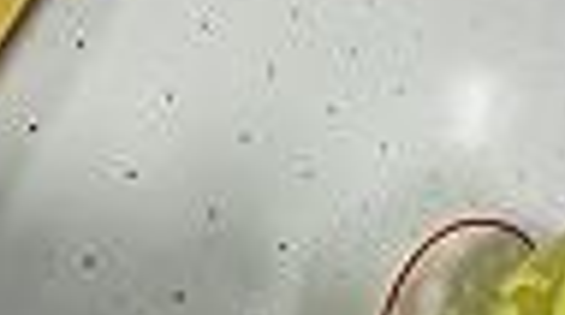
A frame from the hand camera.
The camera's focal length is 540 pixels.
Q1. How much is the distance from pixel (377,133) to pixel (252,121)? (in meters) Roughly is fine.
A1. 0.05 m

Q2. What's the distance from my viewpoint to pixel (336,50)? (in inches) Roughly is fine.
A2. Estimated at 8 in.

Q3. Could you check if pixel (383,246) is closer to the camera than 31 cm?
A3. Yes.

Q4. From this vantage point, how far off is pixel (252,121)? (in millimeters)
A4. The camera is 174 mm from pixel (252,121).

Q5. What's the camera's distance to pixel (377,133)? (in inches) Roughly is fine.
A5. Roughly 8 in from the viewpoint.

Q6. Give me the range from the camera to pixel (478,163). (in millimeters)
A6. The depth is 224 mm.

